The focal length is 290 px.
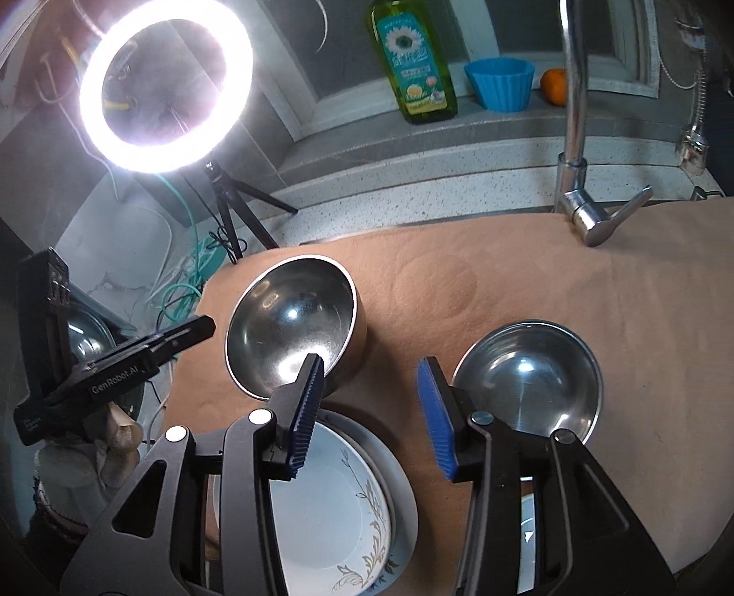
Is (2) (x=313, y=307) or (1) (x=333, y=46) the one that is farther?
(1) (x=333, y=46)

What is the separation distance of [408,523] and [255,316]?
23.8 centimetres

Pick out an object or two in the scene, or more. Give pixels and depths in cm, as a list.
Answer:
- wider grey plate (404, 497): 17.6 cm

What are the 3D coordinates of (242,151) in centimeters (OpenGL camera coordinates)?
(-22.1, 25.7, -42.7)

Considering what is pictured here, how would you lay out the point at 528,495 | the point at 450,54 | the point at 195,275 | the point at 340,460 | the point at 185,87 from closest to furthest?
1. the point at 528,495
2. the point at 340,460
3. the point at 185,87
4. the point at 450,54
5. the point at 195,275

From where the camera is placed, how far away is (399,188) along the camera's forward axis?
1.475 ft

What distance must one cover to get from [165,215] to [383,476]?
0.730m

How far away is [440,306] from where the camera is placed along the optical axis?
0.276 m

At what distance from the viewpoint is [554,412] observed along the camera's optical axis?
0.170 m

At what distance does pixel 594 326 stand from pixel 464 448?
0.225m

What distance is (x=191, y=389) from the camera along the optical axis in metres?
0.349

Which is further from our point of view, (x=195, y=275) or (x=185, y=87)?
(x=195, y=275)

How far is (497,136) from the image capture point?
0.348 m

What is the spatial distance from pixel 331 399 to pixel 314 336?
0.213ft

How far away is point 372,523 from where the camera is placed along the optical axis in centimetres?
17.0

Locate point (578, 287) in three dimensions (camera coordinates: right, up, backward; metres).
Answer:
(0.204, 0.009, -0.224)

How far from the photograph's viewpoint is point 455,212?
14.90 inches

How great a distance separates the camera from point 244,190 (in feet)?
1.338
